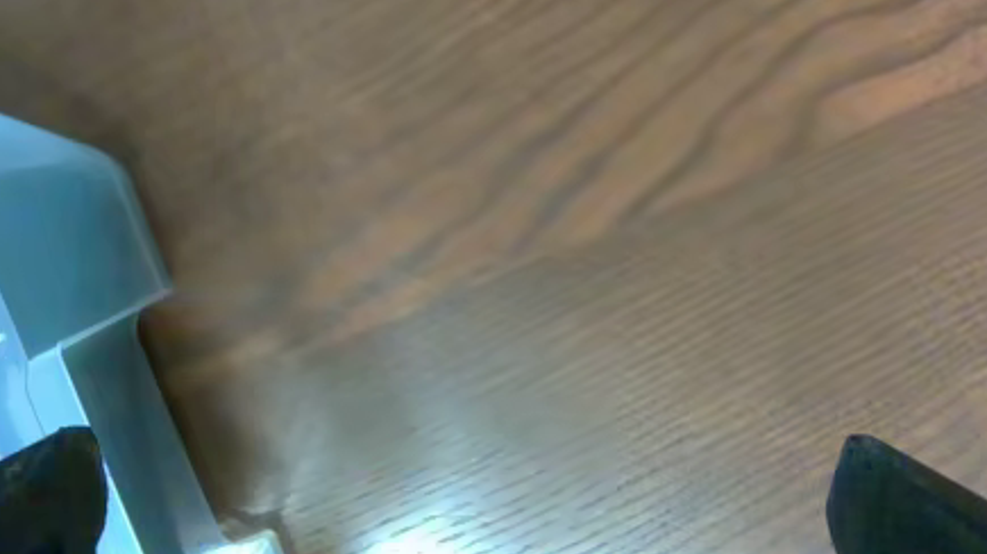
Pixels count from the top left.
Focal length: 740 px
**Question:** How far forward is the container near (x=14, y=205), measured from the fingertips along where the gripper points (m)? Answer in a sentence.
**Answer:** The approach depth from the fingertips to the container near (x=14, y=205) is about 0.100 m.

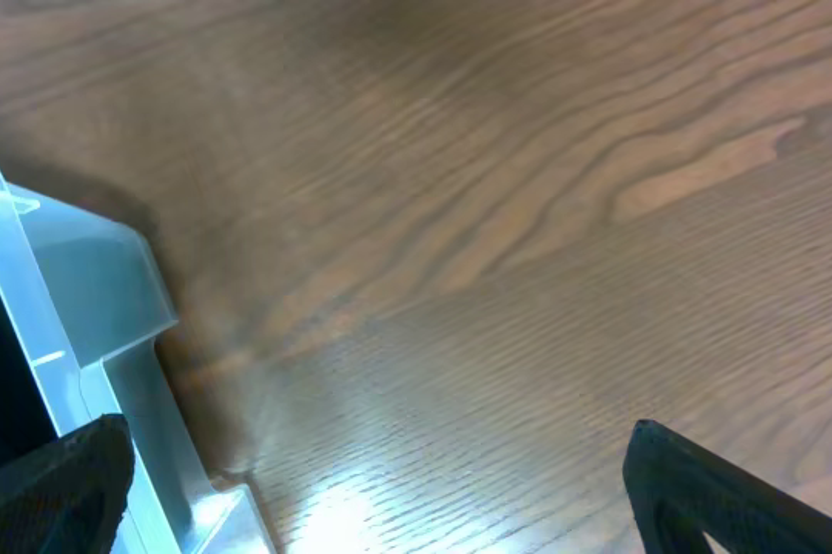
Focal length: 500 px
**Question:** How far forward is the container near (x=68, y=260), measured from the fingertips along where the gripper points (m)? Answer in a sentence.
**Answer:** The approach depth from the fingertips to the container near (x=68, y=260) is about 0.101 m.

